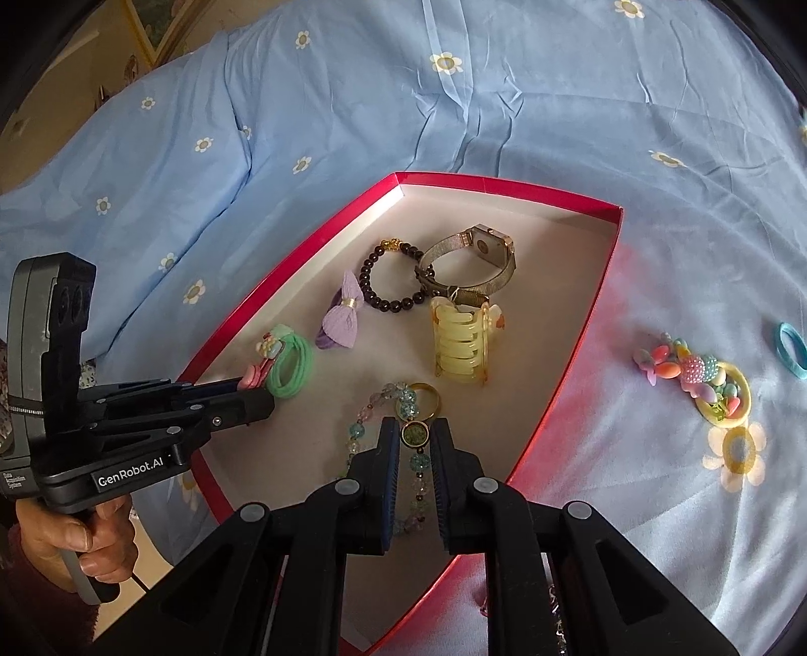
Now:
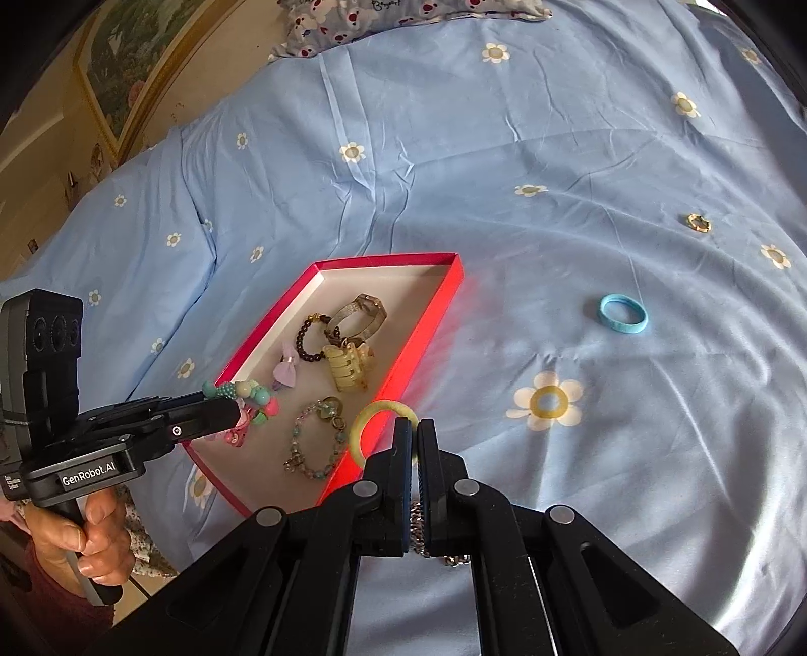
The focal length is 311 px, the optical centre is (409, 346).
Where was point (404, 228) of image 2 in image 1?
[518, 156]
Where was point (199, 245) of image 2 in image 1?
[233, 152]
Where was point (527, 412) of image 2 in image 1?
[721, 462]
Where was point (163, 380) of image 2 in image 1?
[166, 304]
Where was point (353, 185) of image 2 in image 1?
[441, 100]
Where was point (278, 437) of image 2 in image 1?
[321, 432]
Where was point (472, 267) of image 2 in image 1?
[626, 230]
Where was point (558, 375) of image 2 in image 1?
[747, 414]
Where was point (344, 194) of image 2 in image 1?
[427, 107]
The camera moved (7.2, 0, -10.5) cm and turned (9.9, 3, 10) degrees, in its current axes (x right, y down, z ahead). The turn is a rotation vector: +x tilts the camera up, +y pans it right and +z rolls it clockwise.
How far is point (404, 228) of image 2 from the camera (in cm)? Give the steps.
Match in image 1: (518, 156)
Lens distortion: too large to triangulate
Depth by eye ≈ 40.0 cm
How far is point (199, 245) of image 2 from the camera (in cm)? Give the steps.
Match in image 1: (233, 152)
Lens distortion: too large to triangulate
Depth by eye ≈ 70.4 cm
